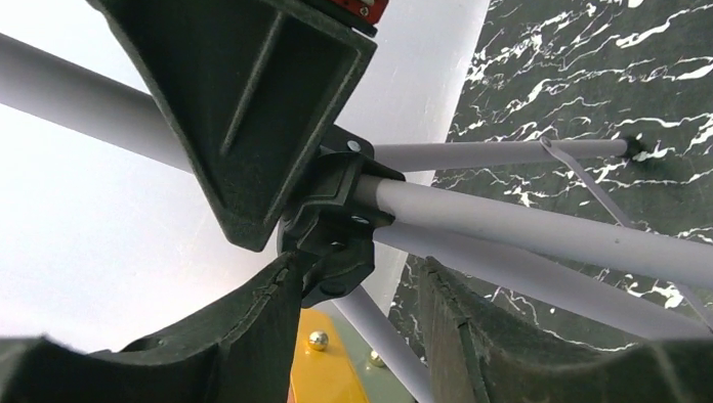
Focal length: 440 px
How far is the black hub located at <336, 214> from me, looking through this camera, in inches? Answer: 5.3 in
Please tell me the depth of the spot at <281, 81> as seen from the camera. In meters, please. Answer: 0.119 m
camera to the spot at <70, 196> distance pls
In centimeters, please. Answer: 54.5 cm
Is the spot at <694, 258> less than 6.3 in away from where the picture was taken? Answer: Yep
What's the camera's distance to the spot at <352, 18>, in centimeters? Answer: 11.0 cm
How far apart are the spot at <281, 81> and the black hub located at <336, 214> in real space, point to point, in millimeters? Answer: 42 mm
